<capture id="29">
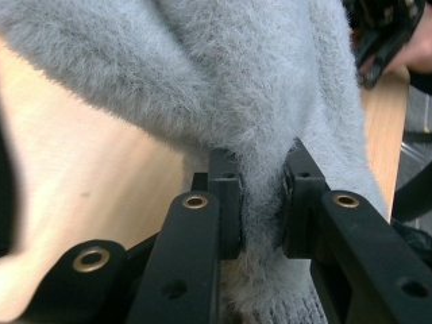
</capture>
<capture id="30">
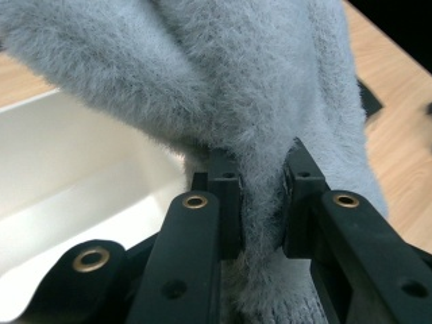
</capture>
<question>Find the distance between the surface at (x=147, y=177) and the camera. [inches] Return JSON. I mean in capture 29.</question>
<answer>{"answer_in": 8.6}</answer>
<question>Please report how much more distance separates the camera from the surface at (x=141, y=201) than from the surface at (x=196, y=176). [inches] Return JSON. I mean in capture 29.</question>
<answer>{"answer_in": 4.3}</answer>
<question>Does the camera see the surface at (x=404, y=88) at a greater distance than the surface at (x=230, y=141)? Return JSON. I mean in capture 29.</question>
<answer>{"answer": true}</answer>
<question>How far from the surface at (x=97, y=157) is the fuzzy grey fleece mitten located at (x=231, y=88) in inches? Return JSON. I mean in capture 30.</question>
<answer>{"answer_in": 10.6}</answer>
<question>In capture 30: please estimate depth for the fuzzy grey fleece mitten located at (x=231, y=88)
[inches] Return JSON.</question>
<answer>{"answer_in": 3.5}</answer>
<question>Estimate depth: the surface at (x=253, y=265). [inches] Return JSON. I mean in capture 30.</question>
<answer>{"answer_in": 3.7}</answer>
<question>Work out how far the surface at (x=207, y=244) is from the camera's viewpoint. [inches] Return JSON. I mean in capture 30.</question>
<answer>{"answer_in": 2.4}</answer>
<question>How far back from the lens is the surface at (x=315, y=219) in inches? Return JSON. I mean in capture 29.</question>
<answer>{"answer_in": 3.2}</answer>
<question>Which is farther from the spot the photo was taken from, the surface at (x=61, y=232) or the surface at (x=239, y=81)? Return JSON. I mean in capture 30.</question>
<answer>{"answer": "surface at (x=61, y=232)"}</answer>
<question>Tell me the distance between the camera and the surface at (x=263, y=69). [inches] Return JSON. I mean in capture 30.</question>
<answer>{"answer_in": 3.5}</answer>
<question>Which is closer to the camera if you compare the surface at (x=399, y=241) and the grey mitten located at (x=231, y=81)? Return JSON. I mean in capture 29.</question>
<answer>{"answer": "surface at (x=399, y=241)"}</answer>
